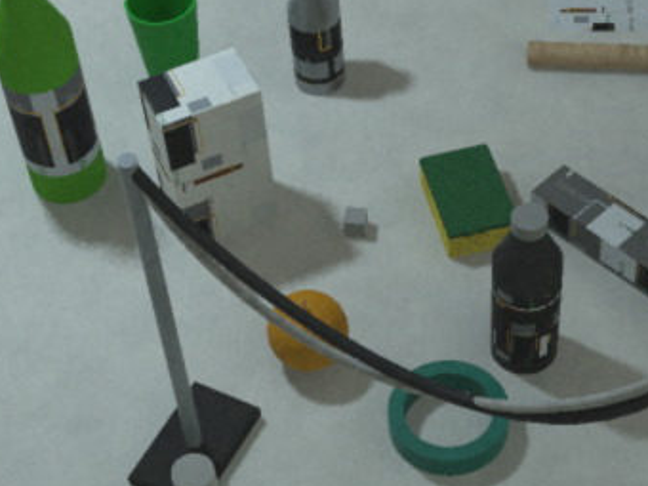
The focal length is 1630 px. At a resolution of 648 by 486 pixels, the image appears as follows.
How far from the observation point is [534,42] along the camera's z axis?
1.66m

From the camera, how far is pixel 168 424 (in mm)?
1405

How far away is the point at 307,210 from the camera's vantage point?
1.57 m

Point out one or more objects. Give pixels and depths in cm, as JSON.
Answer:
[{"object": "sponge", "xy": [465, 199], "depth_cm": 152.3}, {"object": "box", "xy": [641, 252], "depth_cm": 146.2}, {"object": "bottle", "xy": [42, 81], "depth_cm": 147.7}]

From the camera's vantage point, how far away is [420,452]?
4.455ft

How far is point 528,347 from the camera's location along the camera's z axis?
1.40 metres

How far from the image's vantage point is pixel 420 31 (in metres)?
1.73

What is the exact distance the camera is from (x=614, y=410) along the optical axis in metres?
1.05

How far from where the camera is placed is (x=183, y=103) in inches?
56.69
